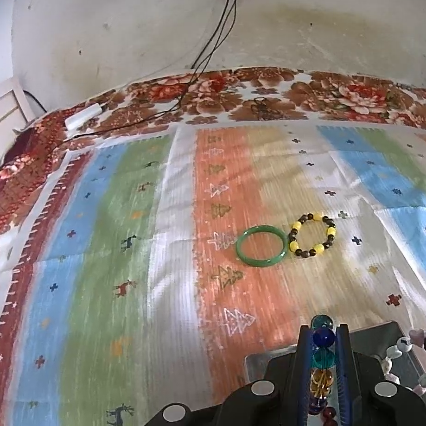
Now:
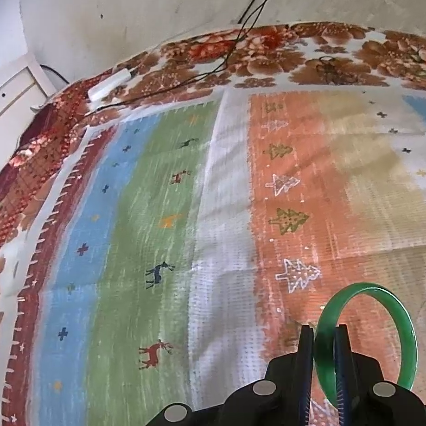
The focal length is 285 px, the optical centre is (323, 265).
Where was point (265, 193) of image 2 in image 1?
[204, 195]
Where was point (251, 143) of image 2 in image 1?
[196, 164]
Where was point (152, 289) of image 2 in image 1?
[124, 251]
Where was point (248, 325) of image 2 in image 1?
[188, 269]
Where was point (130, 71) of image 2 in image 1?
[101, 106]
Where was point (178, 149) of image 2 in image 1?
[142, 169]
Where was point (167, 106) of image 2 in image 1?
[132, 137]
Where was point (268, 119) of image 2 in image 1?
[209, 147]
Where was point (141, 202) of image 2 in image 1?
[116, 203]
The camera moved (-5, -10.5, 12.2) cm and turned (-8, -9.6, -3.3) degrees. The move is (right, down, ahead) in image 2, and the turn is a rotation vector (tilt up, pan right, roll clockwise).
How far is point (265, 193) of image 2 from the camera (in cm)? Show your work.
Match in image 1: (204, 195)
Lens distortion: too large to triangulate
Depth by eye ≈ 33.1 cm
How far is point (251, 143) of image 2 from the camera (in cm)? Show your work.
Match in image 1: (196, 164)
Lens distortion: too large to triangulate
Depth by eye ≈ 38.6 cm
